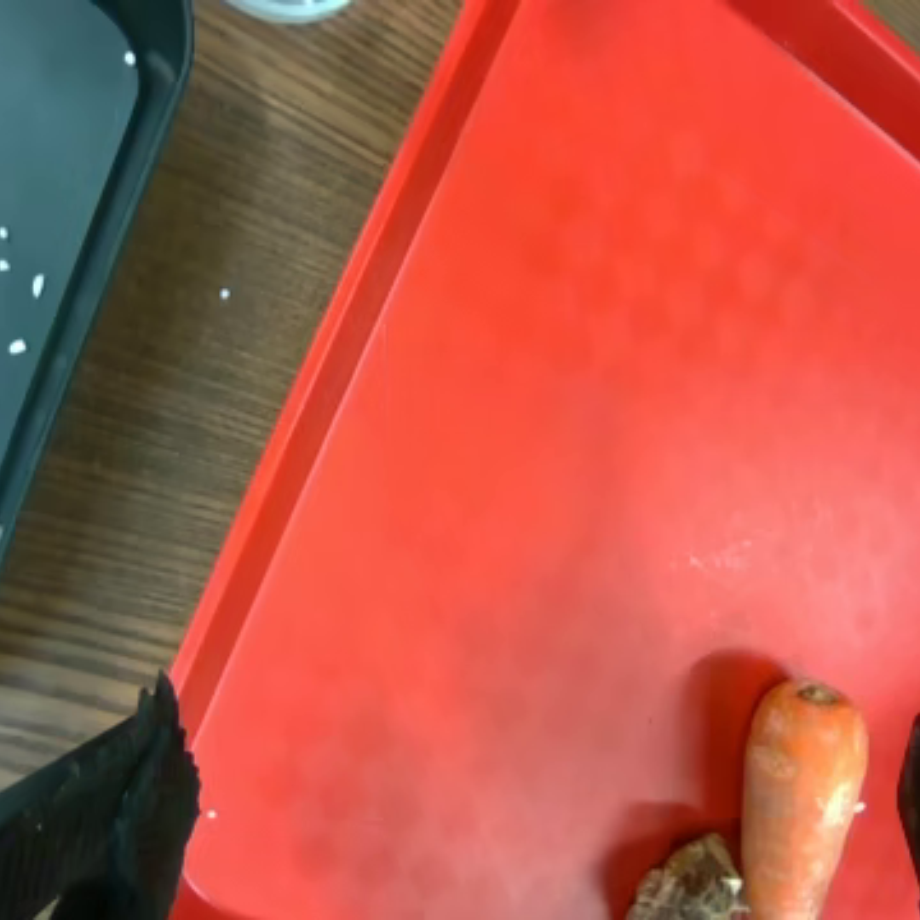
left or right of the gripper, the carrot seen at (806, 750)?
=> right
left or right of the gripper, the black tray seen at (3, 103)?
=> left
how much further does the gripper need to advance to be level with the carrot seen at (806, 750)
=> approximately 10.9 cm
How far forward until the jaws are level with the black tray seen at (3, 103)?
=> approximately 10.5 cm
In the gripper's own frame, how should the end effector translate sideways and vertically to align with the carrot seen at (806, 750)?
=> right by 7.5 cm; down by 10.9 cm
